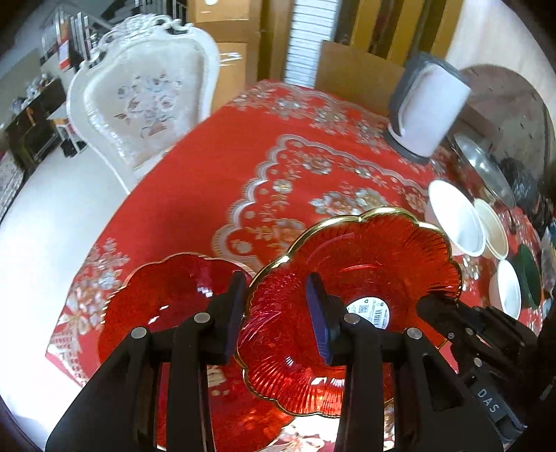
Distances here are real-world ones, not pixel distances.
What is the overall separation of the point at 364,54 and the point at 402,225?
940 millimetres

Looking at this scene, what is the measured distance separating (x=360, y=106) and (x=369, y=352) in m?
0.647

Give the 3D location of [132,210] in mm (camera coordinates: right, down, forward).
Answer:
(-212, -27, 267)

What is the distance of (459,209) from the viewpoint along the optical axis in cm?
29.7

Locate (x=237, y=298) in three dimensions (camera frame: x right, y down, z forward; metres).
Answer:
(-0.018, 0.033, 0.096)

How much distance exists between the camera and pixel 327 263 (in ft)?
0.413

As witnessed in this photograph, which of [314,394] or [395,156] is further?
[395,156]

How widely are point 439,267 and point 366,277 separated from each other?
5.7 centimetres

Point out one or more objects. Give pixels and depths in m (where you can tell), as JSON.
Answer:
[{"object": "ornate white chair", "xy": [146, 104], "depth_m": 0.474}, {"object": "small white bowl", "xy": [506, 292]}, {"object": "dark green dish", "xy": [530, 275]}, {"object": "red glass plate", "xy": [365, 264]}]

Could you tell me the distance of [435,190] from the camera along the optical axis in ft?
0.939

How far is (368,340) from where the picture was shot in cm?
6.3

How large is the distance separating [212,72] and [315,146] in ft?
1.536

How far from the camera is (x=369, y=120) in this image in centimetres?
47.4

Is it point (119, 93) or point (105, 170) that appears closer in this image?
point (119, 93)

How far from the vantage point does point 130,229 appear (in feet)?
0.821

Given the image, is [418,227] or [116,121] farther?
[116,121]

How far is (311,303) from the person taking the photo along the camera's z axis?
9.8 cm

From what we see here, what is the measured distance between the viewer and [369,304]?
0.134m
